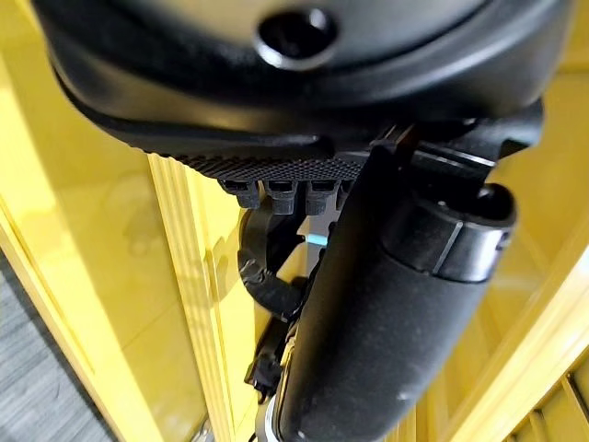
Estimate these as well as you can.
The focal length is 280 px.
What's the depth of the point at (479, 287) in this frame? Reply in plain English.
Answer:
Close to 6.2 cm.
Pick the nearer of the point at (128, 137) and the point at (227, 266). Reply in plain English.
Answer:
That would be the point at (128, 137).
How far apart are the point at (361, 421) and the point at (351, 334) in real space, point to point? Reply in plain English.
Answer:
Roughly 3.6 cm.
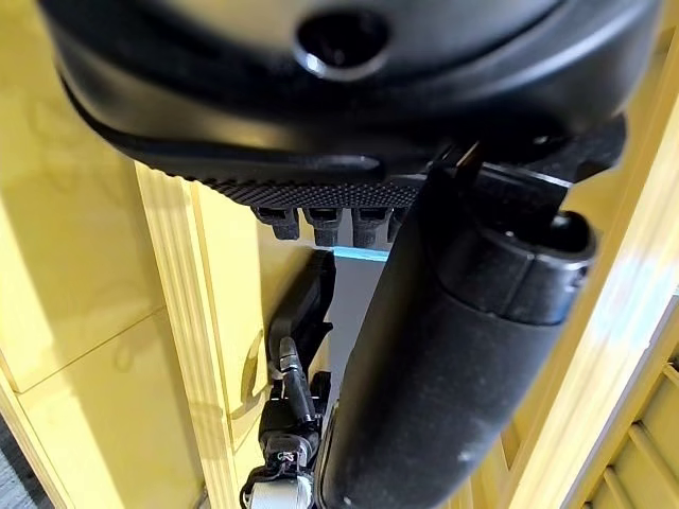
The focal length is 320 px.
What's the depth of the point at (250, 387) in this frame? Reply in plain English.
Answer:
Close to 42.5 cm.
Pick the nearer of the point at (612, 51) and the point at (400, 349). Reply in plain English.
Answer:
That would be the point at (612, 51).
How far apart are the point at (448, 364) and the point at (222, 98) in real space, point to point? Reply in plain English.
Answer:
Roughly 6.4 cm.
